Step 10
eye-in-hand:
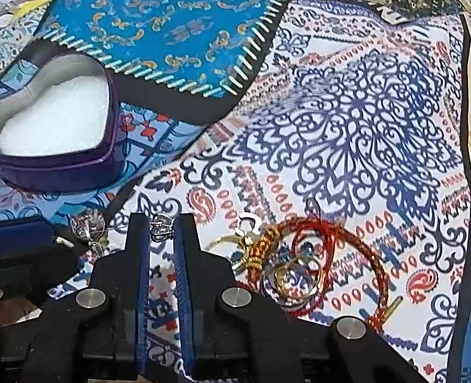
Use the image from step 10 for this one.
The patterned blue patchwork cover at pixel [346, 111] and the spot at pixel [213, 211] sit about 87 millimeters from each other.
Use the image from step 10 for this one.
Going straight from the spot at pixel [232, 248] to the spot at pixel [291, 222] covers 28 millimeters.
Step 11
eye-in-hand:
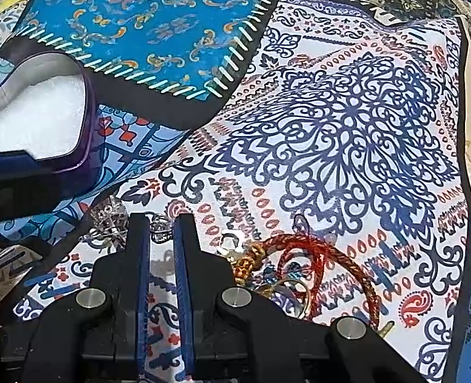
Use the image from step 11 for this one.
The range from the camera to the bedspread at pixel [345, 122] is 174 millimeters.
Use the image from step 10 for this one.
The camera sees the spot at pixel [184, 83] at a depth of 268 millimeters.
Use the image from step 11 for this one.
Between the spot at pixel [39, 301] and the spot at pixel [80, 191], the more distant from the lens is the spot at pixel [80, 191].
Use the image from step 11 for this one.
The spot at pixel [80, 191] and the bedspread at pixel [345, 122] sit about 146 millimeters from each other.
